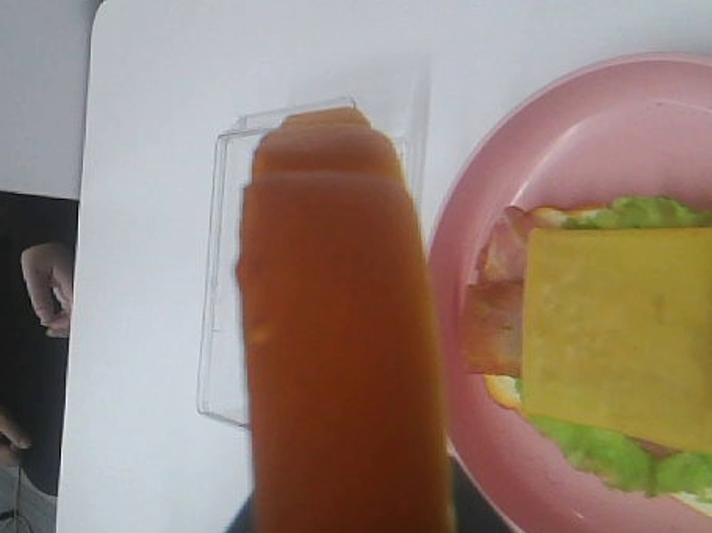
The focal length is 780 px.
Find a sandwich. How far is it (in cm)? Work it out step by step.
Pixel: (643, 329)
Opposite edges: (602, 479), (666, 198)
Apparent span = √((666 - 602)² + (479 - 198)²) = 288 px
True span ≈ 11.2 cm
Distance from the camera = focal length · true span / apparent span = 780 · 11.2 / 288 = 30.3 cm
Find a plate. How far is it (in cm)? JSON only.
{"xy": [692, 128], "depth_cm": 31.2}
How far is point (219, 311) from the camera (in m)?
0.56
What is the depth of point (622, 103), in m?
0.33
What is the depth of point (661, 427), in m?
0.29
